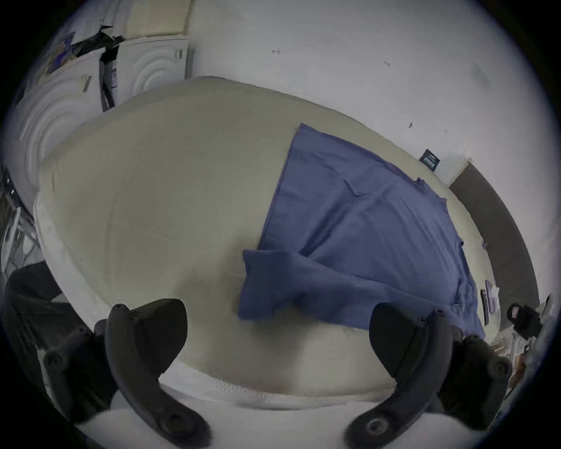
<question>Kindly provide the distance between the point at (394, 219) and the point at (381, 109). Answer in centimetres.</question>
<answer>Around 94.9 cm.</answer>
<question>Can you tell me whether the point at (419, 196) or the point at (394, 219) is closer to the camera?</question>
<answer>The closer one is the point at (394, 219).</answer>
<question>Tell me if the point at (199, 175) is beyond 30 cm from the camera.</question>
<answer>No</answer>
